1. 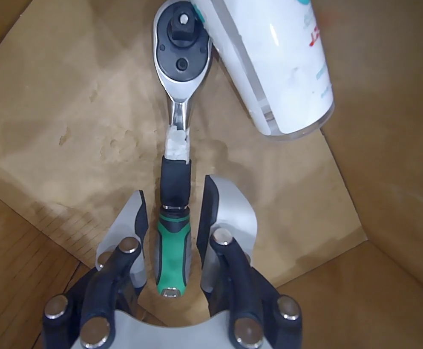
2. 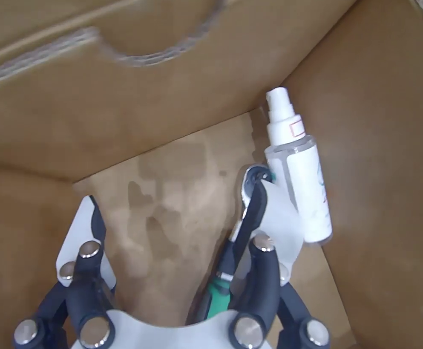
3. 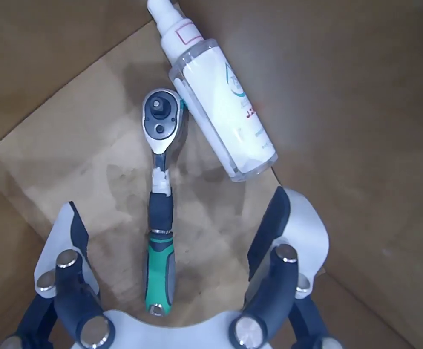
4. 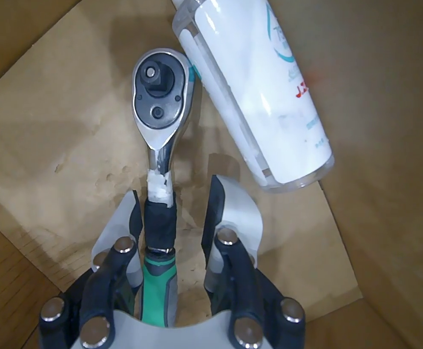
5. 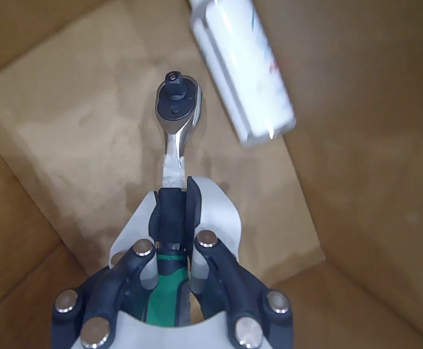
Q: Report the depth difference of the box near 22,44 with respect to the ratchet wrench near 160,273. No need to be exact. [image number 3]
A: -7cm.
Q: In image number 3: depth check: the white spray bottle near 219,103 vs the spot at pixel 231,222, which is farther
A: The spot at pixel 231,222.
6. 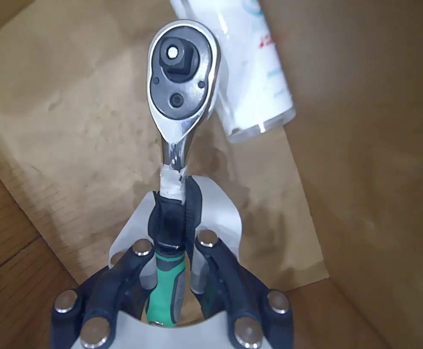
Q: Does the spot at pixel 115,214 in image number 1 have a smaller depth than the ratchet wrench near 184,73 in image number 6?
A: No.
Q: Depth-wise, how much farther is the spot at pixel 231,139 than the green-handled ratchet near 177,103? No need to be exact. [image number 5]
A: 5cm.
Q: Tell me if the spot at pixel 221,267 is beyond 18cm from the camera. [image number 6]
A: No.
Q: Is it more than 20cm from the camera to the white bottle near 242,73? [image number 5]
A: No.
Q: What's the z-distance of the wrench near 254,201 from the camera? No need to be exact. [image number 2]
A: 11cm.
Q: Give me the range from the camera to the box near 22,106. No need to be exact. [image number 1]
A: 12cm.
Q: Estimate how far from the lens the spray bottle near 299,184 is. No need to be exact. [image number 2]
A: 17cm.
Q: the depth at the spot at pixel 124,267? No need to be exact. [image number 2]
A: 20cm.
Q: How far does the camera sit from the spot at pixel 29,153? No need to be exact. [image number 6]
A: 14cm.
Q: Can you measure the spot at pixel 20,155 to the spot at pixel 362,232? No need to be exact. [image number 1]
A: 28cm.
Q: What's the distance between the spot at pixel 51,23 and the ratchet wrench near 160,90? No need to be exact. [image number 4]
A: 8cm.
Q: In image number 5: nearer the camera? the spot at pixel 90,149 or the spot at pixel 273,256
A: The spot at pixel 90,149.
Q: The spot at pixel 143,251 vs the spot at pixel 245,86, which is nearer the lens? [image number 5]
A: The spot at pixel 143,251.
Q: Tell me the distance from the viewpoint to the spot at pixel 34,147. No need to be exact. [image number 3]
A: 16cm.
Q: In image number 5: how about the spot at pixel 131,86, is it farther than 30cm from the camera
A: No.
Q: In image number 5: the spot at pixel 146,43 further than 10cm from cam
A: Yes.
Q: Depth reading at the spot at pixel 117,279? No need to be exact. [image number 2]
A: 19cm.
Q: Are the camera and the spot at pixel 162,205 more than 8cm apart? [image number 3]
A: Yes.
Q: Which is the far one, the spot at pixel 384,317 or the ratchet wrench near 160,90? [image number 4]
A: The spot at pixel 384,317.
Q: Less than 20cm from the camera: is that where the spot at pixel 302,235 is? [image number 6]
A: Yes.
